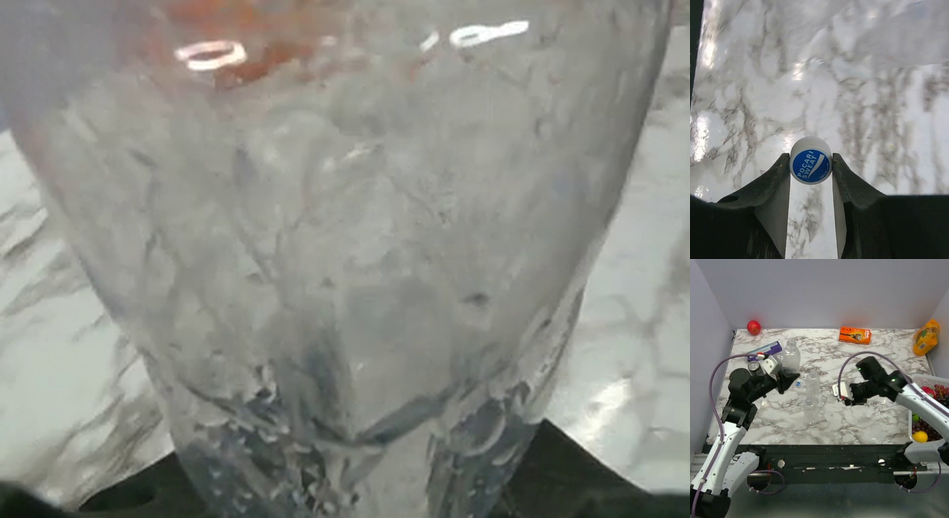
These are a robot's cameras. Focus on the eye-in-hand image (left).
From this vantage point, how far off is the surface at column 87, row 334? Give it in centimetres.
About 53.6 centimetres.
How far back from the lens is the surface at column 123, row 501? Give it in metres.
Close to 0.077 metres.
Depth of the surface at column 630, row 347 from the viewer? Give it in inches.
19.4 inches, roughly.
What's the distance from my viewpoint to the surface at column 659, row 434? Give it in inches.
It's roughly 17.9 inches from the lens.
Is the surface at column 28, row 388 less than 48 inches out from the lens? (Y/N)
Y
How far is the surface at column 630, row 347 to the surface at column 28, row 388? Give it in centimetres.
About 38.9 centimetres apart.
